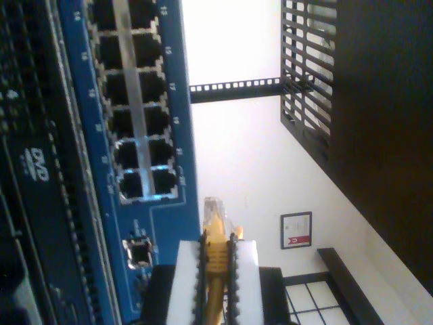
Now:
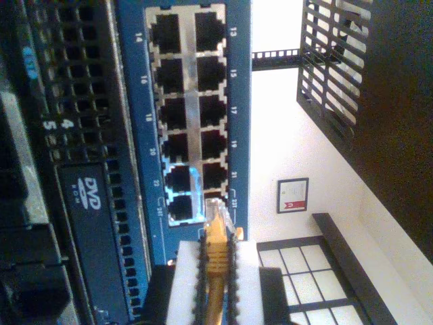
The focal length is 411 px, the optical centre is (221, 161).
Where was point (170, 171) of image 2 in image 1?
[117, 148]
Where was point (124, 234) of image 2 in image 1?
[73, 207]
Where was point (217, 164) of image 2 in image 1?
[162, 141]
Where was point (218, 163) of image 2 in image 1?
[163, 140]
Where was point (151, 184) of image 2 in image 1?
[100, 160]
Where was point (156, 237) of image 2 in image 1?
[109, 215]
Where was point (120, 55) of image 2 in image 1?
[60, 32]
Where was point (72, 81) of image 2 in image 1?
[15, 54]
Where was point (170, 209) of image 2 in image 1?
[121, 187]
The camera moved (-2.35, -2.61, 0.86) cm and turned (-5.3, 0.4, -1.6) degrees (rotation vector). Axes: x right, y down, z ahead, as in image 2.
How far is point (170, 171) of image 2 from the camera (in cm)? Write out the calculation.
In image 1: (117, 148)
Lens distortion: small
Without the rotation = (117, 148) rotated by (5.3, -0.4, 1.6) degrees = (114, 107)
Shift in y = 107 − 171 = -64 px
Pixels from centre = 107 − 161 = -54 px
Depth = (focal length × move down − pixels from centre × move ahead) / shift = (411 × (-2.61) − (-54) × 0.86) / (-64) = (-1072.71 − (-46.44)) / (-64) = -1026.27 / (-64) = 16.0 cm
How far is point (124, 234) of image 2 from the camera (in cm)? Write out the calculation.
In image 1: (73, 207)
Lens distortion: small
Without the rotation = (73, 207) rotated by (5.3, -0.4, 1.6) degrees = (70, 165)
Shift in y = 165 − 234 = -69 px
Pixels from centre = 165 − 161 = 4 px
Depth = (focal length × move down − pixels from centre × move ahead) / shift = (411 × (-2.61) − 4 × 0.86) / (-69) = (-1072.71 − 3.44) / (-69) = -1076.15 / (-69) = 15.6 cm
